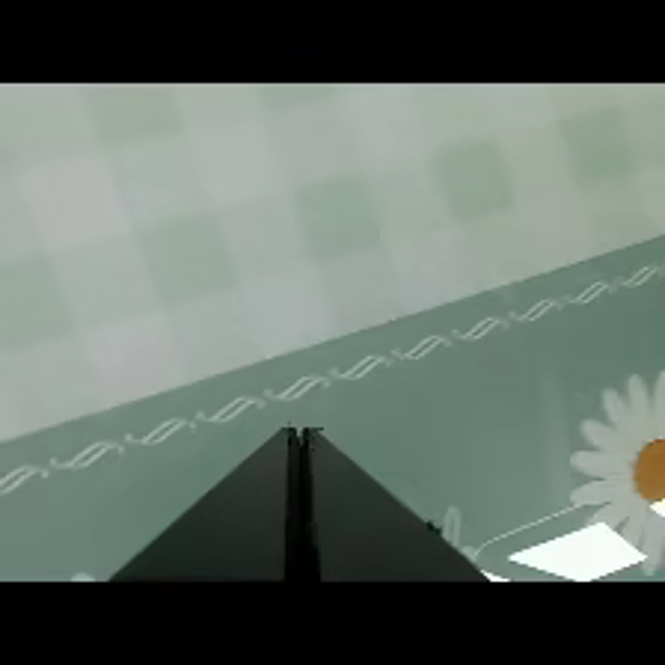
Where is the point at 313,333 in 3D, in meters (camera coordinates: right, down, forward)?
(0.002, -0.005, 0.358)

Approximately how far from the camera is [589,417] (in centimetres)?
40.3

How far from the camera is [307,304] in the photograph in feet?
1.172

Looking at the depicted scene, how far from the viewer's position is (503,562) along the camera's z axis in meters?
0.390

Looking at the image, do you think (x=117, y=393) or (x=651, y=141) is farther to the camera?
(x=651, y=141)

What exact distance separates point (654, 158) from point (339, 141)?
193 millimetres

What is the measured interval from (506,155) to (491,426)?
147mm

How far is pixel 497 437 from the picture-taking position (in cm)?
38.7

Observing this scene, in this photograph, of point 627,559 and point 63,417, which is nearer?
point 63,417

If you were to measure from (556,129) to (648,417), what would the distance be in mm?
173

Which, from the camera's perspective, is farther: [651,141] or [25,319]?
[651,141]

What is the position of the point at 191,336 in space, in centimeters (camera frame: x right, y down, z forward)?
(-5.7, -0.3, 34.2)

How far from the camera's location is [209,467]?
34.5 centimetres

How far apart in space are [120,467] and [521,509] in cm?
21.5

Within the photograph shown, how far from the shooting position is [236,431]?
0.349 meters

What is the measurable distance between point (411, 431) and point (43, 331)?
0.188 metres

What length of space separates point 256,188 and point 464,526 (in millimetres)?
208

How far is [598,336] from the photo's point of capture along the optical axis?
1.325 feet

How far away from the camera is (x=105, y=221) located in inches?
12.99

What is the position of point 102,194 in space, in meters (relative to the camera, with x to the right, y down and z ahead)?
(-0.096, -0.069, 0.329)

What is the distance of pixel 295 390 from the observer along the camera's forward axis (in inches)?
14.03
